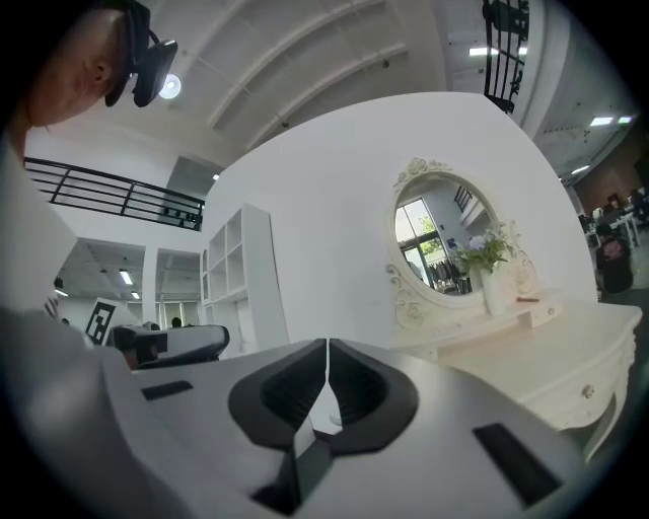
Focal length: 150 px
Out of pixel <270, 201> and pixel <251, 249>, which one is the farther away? Pixel <270, 201>.
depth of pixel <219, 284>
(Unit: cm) 131 cm.
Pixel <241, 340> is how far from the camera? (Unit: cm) 130 cm.
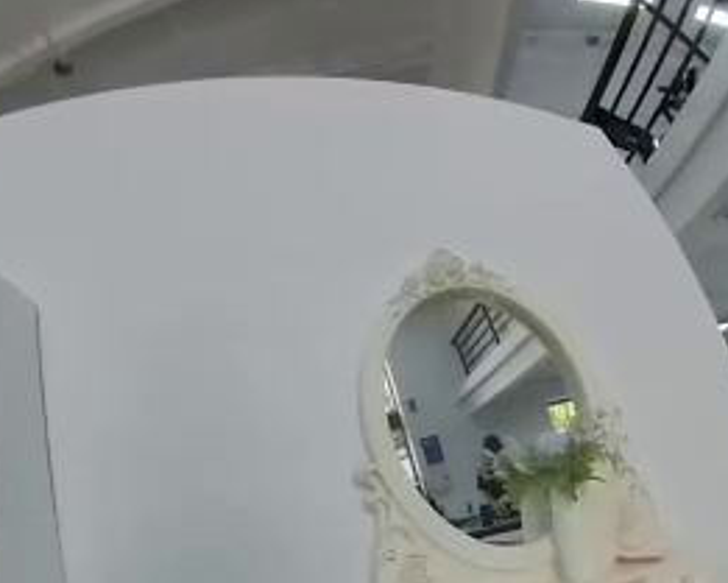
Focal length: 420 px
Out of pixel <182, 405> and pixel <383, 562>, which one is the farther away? Pixel <182, 405>.
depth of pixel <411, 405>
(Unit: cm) 96 cm.
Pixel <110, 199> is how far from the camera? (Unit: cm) 125 cm.
